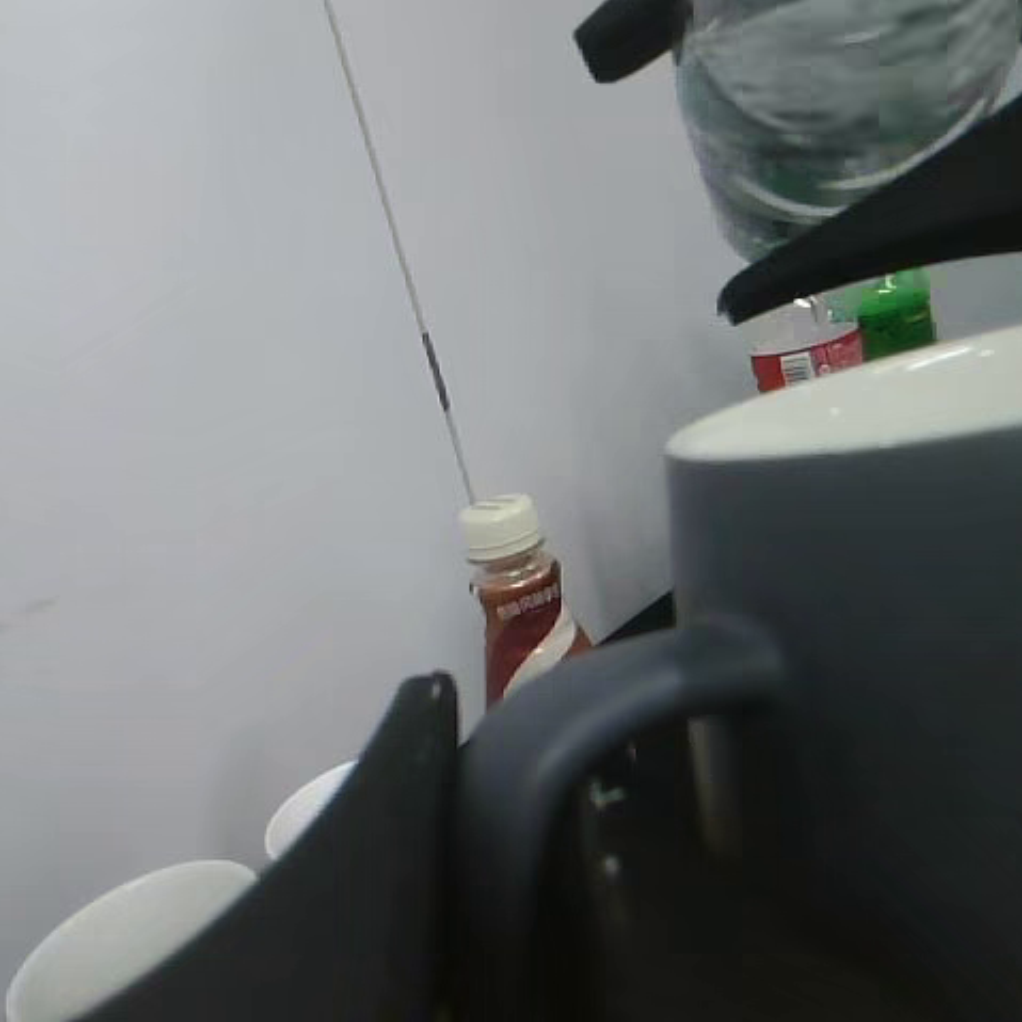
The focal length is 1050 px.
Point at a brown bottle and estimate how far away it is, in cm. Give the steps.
Pixel: (517, 607)
Edges: (480, 604), (564, 591)
Span in the image = √((564 − 480)² + (604 − 591)²) = 85 px
True span ≈ 3.5 cm
Depth = focal length × true span / span in the image = 1050 × 3.5 / 85 = 43.2 cm
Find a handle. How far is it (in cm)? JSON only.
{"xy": [630, 713], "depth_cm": 9.1}
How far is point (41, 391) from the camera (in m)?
0.46
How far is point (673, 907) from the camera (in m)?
0.07
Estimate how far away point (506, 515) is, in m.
0.42
